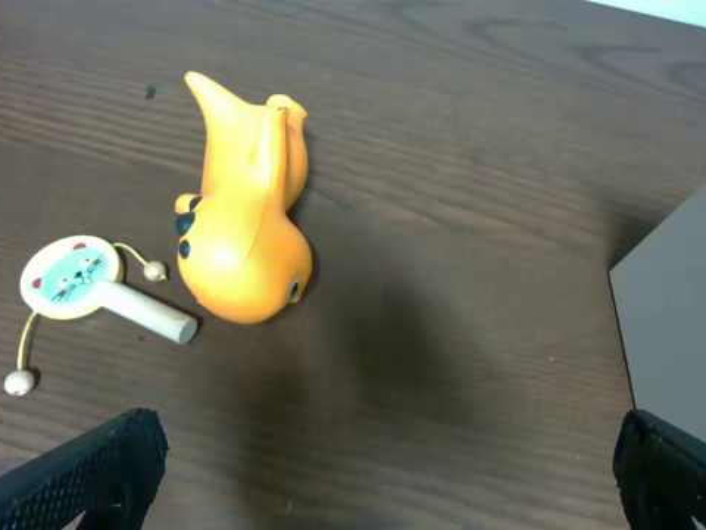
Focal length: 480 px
**With 12 o'clock as straight ahead, which is closer to the direction of the yellow duck toy for a viewer at the camera looking where it looks: 3 o'clock or 9 o'clock?
A: 9 o'clock B: 3 o'clock**
A

**Sweeping right in the camera image, does the gripper travel toward or away from the yellow duck toy?
A: away from B: toward**
A

